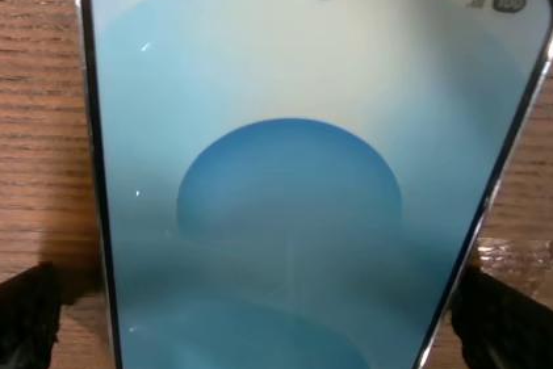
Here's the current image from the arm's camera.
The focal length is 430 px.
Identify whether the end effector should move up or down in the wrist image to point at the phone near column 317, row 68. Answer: up
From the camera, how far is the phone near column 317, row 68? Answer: 67 millimetres
